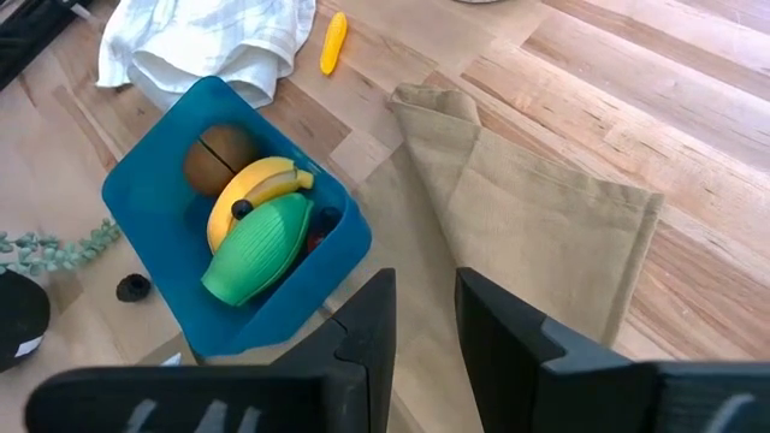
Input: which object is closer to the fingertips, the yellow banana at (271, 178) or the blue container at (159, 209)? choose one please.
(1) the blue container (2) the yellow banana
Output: 2
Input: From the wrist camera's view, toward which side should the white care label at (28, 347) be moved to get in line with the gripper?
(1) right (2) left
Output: 1
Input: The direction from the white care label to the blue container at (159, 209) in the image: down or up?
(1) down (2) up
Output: 2
